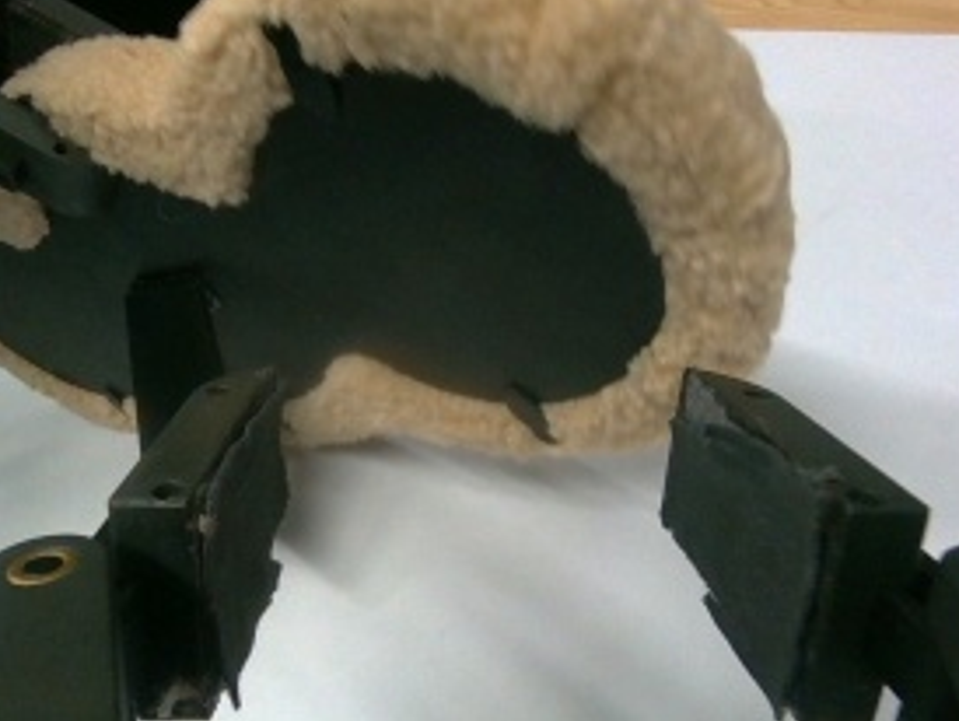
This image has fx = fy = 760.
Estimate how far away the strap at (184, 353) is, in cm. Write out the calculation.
Real size ≈ 2.6 cm
Opposite edges: (129, 363), (219, 348)
Apparent size = sqrt((219 - 129)^2 + (363 - 348)^2) = 91 px
Distance from the camera = focal length * real size / apparent size = 760 * 2.6 / 91 = 21.7 cm
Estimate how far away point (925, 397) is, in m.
0.20
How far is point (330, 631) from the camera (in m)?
0.21
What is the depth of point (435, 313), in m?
0.19
